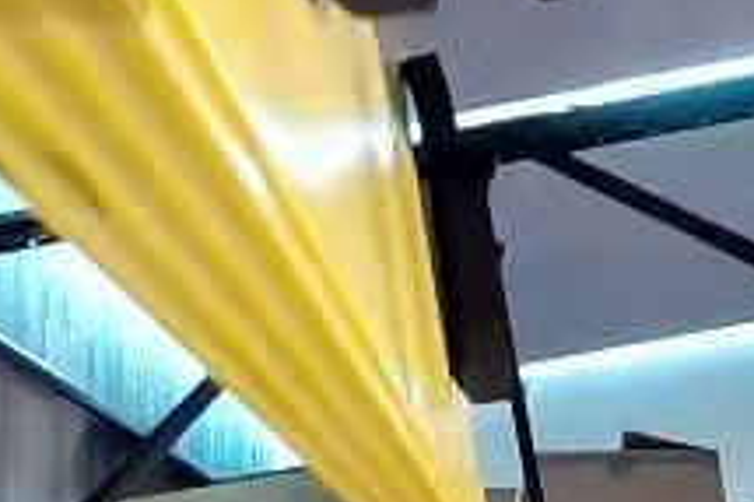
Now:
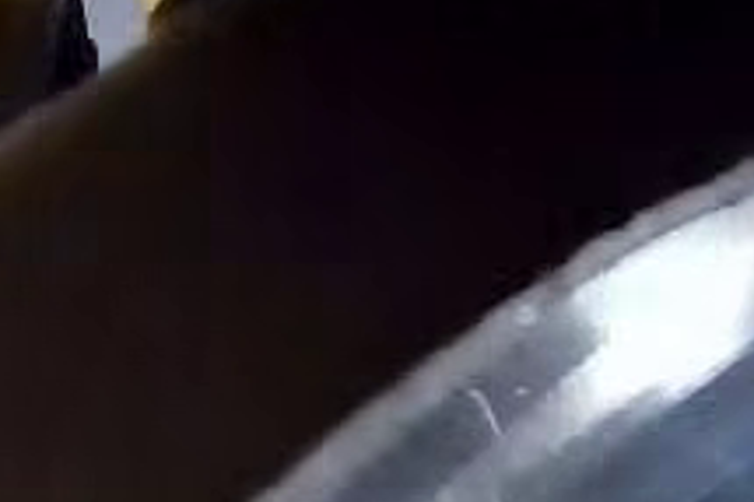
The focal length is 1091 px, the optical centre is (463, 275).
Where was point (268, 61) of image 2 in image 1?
moved
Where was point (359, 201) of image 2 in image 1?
moved
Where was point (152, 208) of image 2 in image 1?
moved
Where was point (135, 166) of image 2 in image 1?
moved
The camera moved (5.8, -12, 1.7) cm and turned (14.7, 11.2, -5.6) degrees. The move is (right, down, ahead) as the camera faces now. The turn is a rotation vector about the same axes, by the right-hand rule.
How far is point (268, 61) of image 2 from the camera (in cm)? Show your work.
Match in image 1: it moved, so can't triangulate
Estimated depth ~ 6.9 cm
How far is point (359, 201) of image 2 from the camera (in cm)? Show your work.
Match in image 1: it moved, so can't triangulate
Estimated depth ~ 6.2 cm
